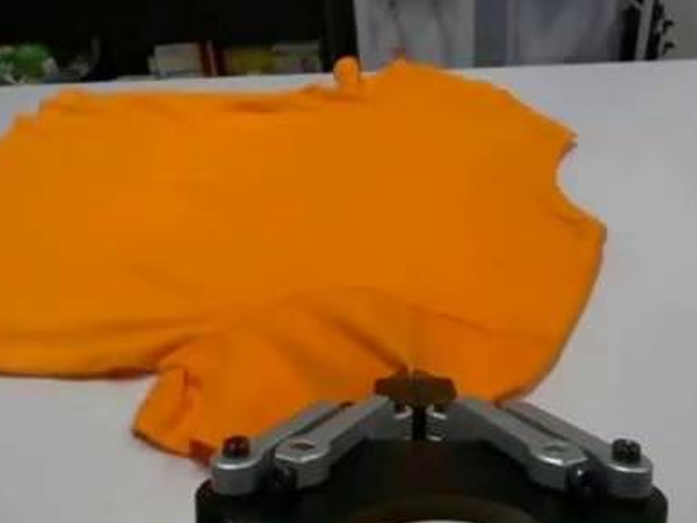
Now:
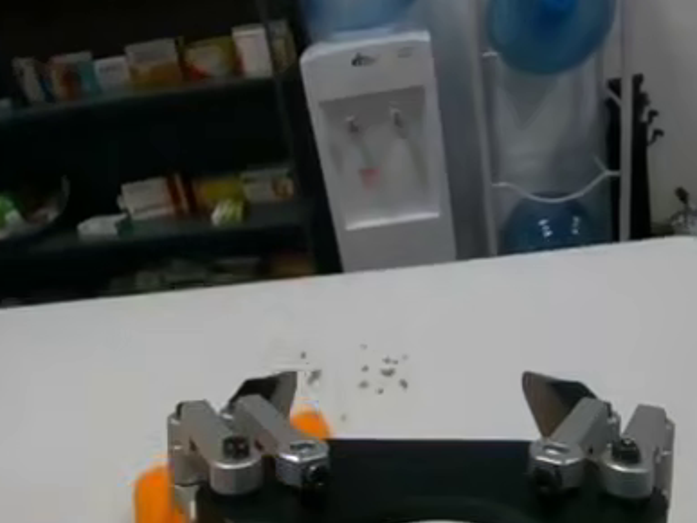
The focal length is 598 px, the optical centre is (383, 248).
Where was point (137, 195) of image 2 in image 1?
[169, 58]
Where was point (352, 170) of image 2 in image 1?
[385, 46]
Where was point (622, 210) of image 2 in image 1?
hidden
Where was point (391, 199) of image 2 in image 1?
hidden
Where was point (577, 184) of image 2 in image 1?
hidden
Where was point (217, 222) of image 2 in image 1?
hidden
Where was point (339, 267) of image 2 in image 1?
hidden
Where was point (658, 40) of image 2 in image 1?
out of view
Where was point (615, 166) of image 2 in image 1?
hidden
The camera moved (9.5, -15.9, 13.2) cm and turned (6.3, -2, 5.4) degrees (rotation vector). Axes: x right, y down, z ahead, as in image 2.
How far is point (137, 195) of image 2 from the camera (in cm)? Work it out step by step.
Match in image 1: (169, 58)
Lens distortion: small
Corrected for the turn = (169, 58) rotated by (-6.3, 2, -5.4) degrees = (184, 149)
Disparity in x = 184 - 137 = 47 px
Pixels from centre = 184 - 383 = -199 px
Depth = (focal length · move right - pixels from centre · move ahead) / disparity = (598 · 9.5 - (-199) · 13.2) / 47 = (5681 - (-2626.8)) / 47 = 8307.8 / 47 = 176.8 cm
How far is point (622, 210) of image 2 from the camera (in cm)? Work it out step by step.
Match in image 1: hidden, so can't triangulate
Estimated depth ≈ 145.2 cm
